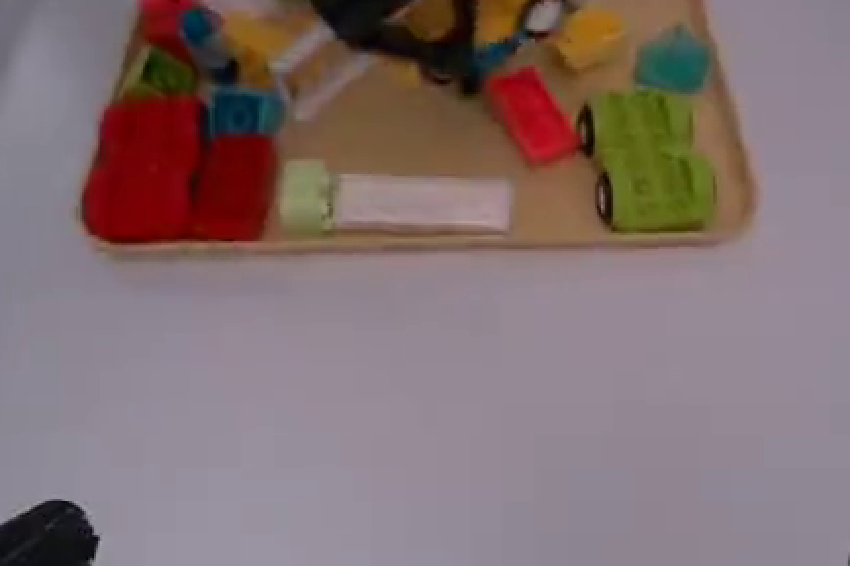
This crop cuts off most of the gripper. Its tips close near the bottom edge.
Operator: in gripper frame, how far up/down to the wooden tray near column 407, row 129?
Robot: Down: 74 mm
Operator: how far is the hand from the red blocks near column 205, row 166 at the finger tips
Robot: 386 mm
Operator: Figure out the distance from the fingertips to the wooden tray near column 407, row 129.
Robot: 406 mm
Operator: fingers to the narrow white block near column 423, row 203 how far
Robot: 350 mm
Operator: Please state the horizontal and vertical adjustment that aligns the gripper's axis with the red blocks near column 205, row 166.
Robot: Left: 150 mm and down: 80 mm
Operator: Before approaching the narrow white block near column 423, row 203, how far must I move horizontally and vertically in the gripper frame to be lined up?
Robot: Left: 29 mm and down: 97 mm
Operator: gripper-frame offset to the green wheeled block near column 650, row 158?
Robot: Right: 96 mm, down: 76 mm and forward: 352 mm
